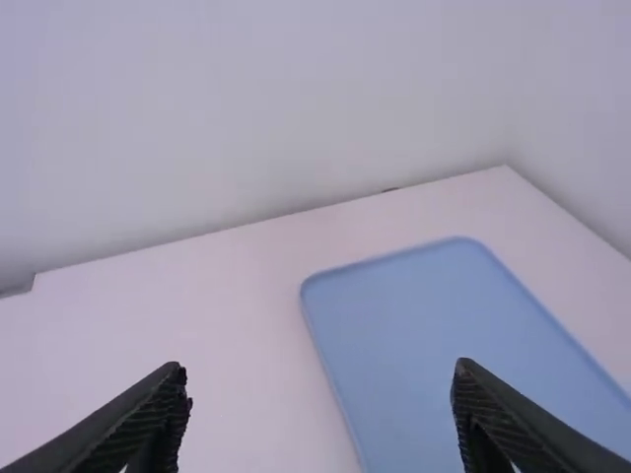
Work out how far the point at <239, 213> is from the camera's viewpoint. Answer: Approx. 59.5 centimeters.
Is the blue tray at <424, 316> more in the foreground than the point at <419, 138>? Answer: Yes.
Tell me the distance from the camera to the point at <210, 161>. Answer: Approx. 52.4 centimeters.
Give me the range from the camera to the point at <147, 232>. Answer: Approx. 56.3 centimeters.
